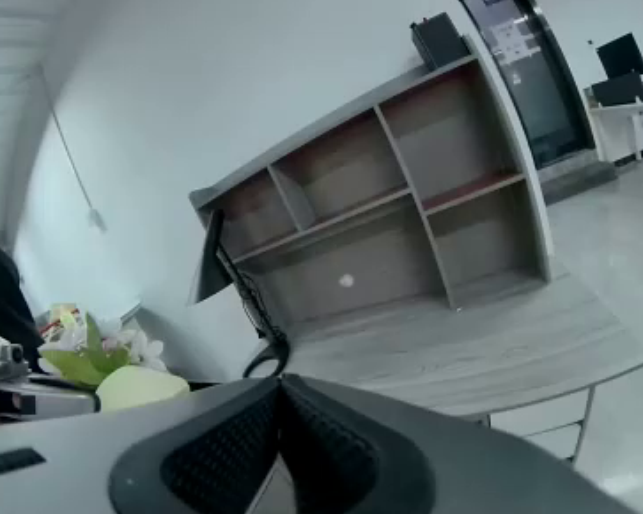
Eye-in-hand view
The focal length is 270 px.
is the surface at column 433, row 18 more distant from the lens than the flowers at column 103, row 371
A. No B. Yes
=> B
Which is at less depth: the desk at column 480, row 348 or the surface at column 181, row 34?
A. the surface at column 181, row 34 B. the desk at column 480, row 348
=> B
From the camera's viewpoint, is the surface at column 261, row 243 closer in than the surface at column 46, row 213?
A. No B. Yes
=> B
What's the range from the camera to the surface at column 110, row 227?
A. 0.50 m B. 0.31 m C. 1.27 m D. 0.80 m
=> C
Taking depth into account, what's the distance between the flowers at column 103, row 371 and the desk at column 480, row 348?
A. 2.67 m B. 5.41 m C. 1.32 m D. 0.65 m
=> D
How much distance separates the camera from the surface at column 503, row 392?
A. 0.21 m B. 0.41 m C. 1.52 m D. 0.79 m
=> B
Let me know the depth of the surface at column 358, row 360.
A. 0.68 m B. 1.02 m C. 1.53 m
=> A
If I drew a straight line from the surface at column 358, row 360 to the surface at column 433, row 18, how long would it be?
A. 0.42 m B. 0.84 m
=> B
